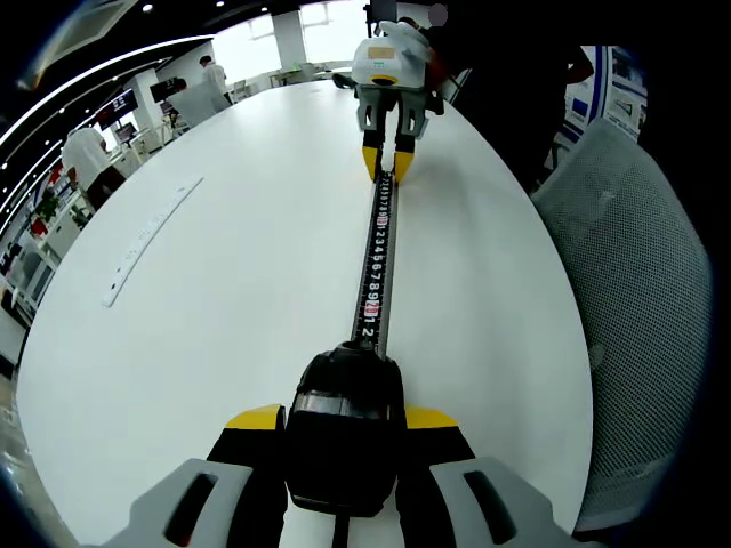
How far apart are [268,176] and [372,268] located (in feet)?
0.830

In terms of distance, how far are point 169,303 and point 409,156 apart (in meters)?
0.324

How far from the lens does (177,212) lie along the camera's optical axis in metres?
0.318

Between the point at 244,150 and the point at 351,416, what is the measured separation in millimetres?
554

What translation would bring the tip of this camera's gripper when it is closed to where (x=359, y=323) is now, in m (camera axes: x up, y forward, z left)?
(0.032, 0.067, -0.003)

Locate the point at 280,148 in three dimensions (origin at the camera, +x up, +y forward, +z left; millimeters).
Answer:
(275, 406, 138)

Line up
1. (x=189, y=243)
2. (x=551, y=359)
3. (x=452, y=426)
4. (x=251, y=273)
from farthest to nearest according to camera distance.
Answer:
(x=189, y=243) > (x=251, y=273) > (x=551, y=359) > (x=452, y=426)

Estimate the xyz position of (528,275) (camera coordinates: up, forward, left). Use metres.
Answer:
(0.014, 0.201, -0.183)

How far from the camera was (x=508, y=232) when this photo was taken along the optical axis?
237mm

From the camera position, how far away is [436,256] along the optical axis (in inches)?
8.72

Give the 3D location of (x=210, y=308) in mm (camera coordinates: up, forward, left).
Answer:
(-19, 205, 134)

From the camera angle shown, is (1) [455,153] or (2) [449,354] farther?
(1) [455,153]

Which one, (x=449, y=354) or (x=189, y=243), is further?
(x=189, y=243)

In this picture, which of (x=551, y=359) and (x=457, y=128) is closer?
(x=551, y=359)

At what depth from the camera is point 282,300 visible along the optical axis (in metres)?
0.204

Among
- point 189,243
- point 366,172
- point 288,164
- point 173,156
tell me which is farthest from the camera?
point 173,156

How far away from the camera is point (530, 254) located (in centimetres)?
21.7

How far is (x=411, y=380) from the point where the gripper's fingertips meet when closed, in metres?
0.059

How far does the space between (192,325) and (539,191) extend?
492 millimetres

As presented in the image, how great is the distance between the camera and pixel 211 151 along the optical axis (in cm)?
48.0

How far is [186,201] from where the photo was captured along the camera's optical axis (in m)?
0.335

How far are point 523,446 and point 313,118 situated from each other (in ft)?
2.432

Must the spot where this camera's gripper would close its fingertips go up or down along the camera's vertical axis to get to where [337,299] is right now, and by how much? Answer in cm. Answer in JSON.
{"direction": "up", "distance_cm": 4.9}

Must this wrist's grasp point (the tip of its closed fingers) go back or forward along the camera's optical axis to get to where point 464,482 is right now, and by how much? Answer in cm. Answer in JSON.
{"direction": "back", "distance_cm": 7.0}

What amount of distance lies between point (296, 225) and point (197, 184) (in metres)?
0.291

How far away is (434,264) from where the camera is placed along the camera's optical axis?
0.216 m

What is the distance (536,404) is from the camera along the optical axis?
0.134 metres
